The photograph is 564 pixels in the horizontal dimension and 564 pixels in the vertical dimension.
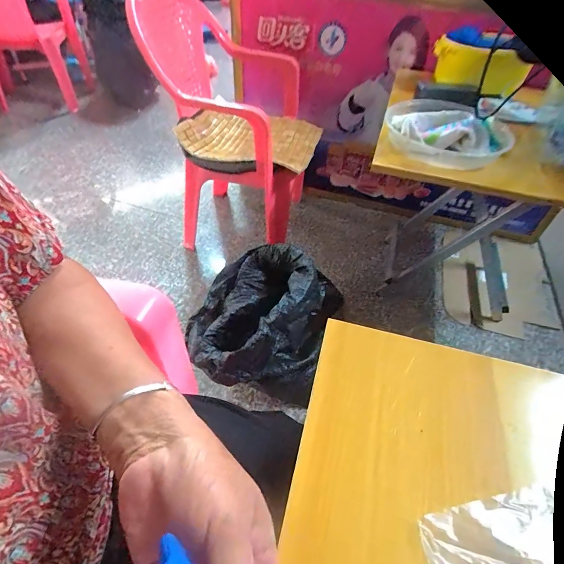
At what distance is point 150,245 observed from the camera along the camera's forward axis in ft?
3.90

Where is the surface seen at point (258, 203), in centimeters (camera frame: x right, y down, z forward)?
(-9.4, -31.1, 137.7)

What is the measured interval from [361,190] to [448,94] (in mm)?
677

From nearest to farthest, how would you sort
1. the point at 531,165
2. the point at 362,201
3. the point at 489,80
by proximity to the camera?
the point at 531,165
the point at 489,80
the point at 362,201

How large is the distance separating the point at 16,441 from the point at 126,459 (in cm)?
7.3

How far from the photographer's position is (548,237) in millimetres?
1231

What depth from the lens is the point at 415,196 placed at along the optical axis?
1.28 metres

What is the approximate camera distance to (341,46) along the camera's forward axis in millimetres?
1054

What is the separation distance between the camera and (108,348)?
0.823ft

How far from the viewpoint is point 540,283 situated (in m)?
1.15

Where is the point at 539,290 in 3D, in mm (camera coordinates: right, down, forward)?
(835, 28, 1128)

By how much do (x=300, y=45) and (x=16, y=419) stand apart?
1.26m

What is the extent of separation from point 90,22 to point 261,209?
180.3 cm

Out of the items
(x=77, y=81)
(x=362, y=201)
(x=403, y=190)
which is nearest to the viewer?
(x=403, y=190)

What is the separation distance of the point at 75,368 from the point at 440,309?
1052 millimetres

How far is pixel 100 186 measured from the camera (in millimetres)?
1476

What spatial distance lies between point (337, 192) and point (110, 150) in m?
1.08

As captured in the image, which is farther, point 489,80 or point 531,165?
point 489,80

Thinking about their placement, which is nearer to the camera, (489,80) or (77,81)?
(489,80)

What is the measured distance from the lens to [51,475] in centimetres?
24.7

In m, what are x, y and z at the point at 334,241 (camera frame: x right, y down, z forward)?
(0.192, -0.151, 1.282)

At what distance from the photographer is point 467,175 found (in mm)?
619

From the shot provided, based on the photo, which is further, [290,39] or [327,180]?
[327,180]
